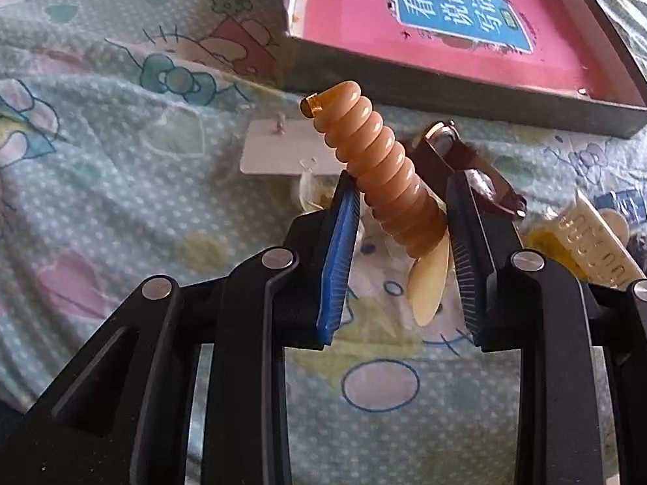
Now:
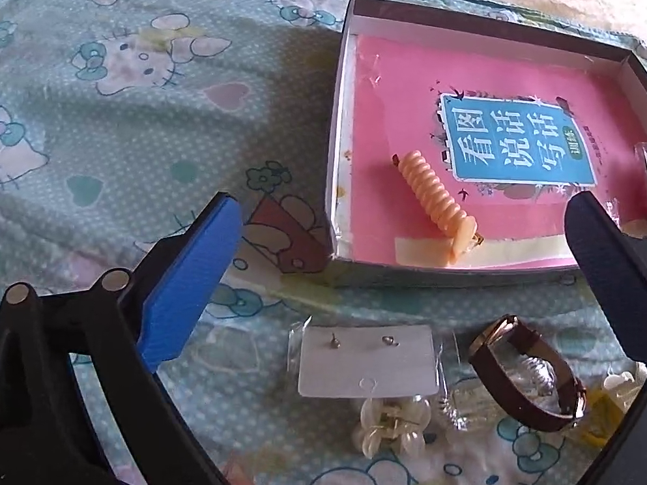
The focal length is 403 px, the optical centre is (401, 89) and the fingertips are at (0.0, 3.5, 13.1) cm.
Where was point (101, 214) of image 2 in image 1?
[75, 29]
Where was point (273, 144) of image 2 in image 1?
out of view
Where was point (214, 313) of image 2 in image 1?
[168, 97]
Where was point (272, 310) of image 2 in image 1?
[223, 98]
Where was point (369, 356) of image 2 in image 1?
[311, 142]
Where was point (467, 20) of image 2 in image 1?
out of view
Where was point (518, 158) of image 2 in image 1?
[458, 18]
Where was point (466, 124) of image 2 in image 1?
out of view
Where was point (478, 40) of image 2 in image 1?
out of view
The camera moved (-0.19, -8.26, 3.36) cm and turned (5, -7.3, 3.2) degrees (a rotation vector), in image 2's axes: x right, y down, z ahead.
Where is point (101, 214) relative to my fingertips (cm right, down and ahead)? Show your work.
In image 1: (75, 29)
Lens distortion: too large to triangulate
Depth: about 18.0 cm
Right of the camera: about -17.6 cm
Down from the camera: about 7.4 cm
Offset = (right, down, depth) - fingertips = (-17.6, 7.4, 18.0) - (0.0, 3.5, 13.1) = (-17.6, 3.9, 4.9) cm
Between the fingers? no
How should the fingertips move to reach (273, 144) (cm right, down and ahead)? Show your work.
In image 1: out of view, so can't triangulate
Depth: about 24.7 cm
Right of the camera: about -8.1 cm
Down from the camera: about 3.5 cm
Offset = (right, down, depth) - fingertips = (-8.1, 3.5, 24.7) - (0.0, 3.5, 13.1) = (-8.1, 0.0, 11.6) cm
Between the fingers? no
